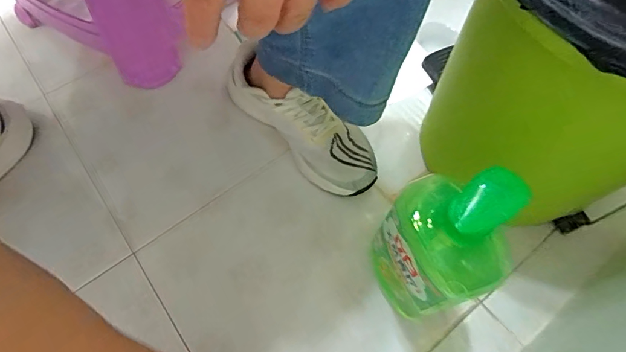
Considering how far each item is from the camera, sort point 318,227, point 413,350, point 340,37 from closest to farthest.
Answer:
point 340,37
point 413,350
point 318,227

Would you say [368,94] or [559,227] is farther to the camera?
[559,227]

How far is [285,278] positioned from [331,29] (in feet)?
0.988

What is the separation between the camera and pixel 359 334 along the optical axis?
486 millimetres

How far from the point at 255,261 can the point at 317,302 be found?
0.300 ft

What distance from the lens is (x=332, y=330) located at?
0.486 metres

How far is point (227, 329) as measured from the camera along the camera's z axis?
19.04 inches

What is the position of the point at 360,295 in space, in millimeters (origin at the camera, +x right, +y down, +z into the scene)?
(55, 142, 504)

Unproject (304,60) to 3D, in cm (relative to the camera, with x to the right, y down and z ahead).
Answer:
(-1.0, -12.4, 42.5)

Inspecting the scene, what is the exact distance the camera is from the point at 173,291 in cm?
49.9

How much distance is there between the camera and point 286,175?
0.557 meters

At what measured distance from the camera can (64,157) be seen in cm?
55.5

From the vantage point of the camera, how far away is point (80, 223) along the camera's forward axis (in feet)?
1.685

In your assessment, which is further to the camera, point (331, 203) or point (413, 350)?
point (331, 203)

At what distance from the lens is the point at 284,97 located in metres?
0.497

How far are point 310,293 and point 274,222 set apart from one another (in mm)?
99

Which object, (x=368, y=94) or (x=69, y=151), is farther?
(x=69, y=151)

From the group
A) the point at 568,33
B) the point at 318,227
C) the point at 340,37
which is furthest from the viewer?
the point at 318,227

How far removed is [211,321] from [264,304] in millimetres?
64

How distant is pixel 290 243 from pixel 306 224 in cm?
3.1

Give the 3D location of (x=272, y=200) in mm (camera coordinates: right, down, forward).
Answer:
(-57, 32, 549)

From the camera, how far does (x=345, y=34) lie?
0.368 meters

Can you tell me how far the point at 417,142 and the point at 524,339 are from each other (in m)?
0.275
